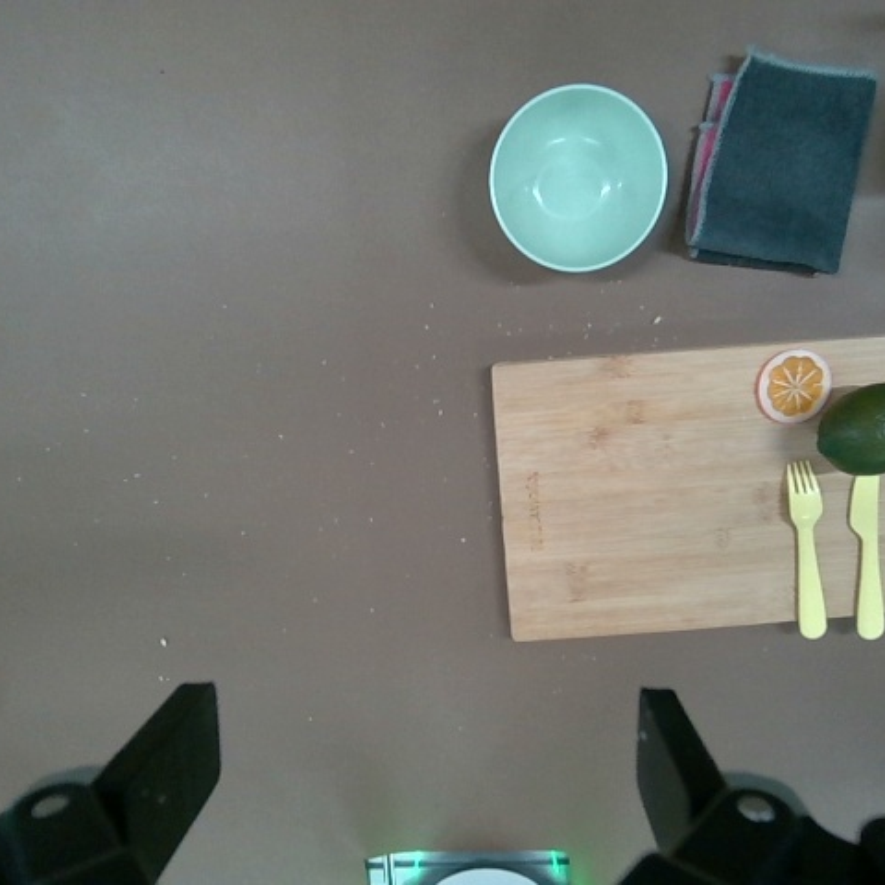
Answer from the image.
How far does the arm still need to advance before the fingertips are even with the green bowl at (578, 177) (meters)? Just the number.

0.379

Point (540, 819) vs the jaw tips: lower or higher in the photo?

lower

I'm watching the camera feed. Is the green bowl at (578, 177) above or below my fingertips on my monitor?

above

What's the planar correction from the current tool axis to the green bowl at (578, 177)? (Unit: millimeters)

right: 84, up: 212

